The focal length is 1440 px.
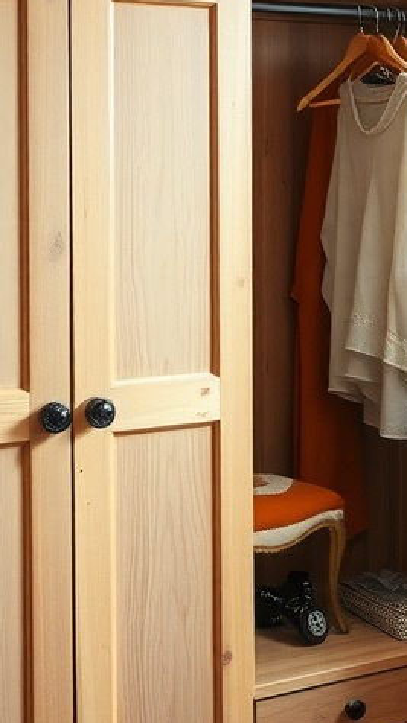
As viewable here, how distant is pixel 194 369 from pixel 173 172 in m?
0.41

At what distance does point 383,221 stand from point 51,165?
1.00 meters

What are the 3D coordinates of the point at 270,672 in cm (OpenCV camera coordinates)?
(15, 69, 327)

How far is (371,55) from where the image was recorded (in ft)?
11.5

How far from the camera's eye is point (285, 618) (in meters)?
3.55

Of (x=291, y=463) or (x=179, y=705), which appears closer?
(x=179, y=705)

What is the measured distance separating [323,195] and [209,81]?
783mm

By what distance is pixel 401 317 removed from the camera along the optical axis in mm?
3396

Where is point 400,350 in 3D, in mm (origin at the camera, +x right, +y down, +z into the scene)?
(465, -26, 3406)

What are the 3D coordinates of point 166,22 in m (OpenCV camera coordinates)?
(-0.07, -0.69, 2.89)

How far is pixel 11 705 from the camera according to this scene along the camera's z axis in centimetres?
285

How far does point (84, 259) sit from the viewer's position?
2.82 metres

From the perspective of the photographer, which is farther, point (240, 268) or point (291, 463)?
point (291, 463)

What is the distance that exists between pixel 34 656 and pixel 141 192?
3.07ft

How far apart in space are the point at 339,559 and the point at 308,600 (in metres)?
0.13

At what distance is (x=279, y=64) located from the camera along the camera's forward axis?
12.2 ft

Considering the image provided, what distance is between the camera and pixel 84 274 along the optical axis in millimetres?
2828

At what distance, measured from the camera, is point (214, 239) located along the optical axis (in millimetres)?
2988

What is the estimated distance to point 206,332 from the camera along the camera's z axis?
9.87ft

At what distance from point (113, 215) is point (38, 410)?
41 centimetres
